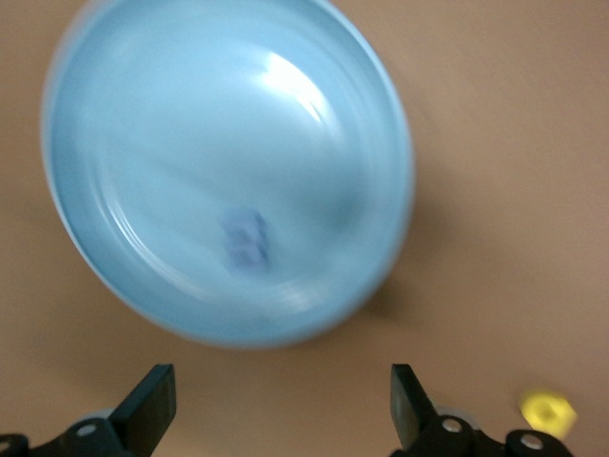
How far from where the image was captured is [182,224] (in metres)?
0.224

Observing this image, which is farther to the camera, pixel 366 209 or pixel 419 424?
pixel 366 209

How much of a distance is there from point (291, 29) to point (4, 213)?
0.725 feet

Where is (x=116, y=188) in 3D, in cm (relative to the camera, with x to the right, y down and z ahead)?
(-11.4, -2.7, 21.9)

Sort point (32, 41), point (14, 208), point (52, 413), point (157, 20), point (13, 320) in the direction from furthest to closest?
1. point (52, 413)
2. point (13, 320)
3. point (14, 208)
4. point (32, 41)
5. point (157, 20)

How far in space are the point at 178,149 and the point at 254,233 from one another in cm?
6.5

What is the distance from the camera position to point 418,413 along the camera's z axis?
0.115m

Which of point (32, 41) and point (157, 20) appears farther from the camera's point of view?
point (32, 41)

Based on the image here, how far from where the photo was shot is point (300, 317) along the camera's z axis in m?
0.220

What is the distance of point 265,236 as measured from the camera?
0.220 meters

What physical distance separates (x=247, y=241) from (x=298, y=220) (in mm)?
33

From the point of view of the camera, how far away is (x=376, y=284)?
0.228 metres

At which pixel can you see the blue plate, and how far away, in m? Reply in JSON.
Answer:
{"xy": [144, 114], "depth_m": 0.206}

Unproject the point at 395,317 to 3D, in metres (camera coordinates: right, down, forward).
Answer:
(0.056, 0.054, 0.234)

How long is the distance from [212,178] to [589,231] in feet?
0.706

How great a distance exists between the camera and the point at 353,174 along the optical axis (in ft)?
0.660

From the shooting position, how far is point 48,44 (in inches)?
8.14

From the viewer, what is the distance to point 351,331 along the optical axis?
9.45 inches
